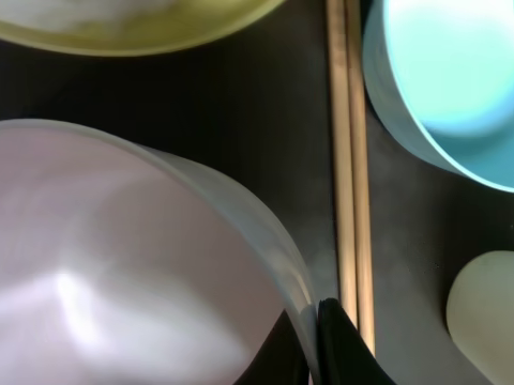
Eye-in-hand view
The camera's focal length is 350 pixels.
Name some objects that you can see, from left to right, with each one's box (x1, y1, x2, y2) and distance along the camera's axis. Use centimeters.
wooden chopstick: [327, 0, 358, 325]; 15.9 cm
wooden chopstick: [346, 0, 375, 354]; 16.0 cm

